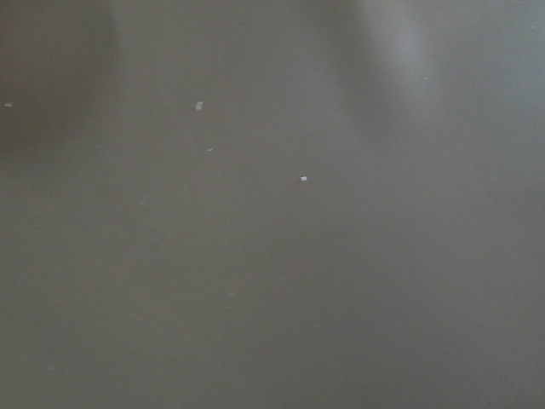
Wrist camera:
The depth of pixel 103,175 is 12.9 in.
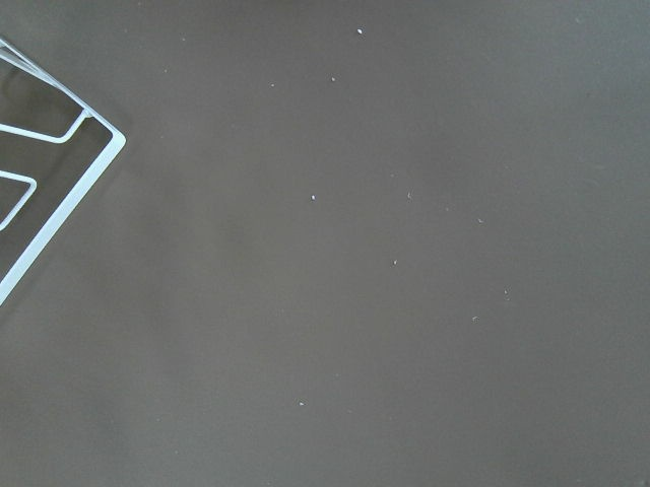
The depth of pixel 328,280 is 11.9 in.
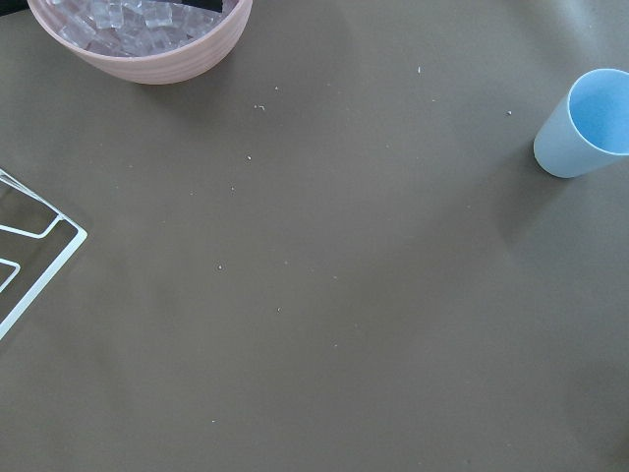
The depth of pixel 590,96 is 15.7 in.
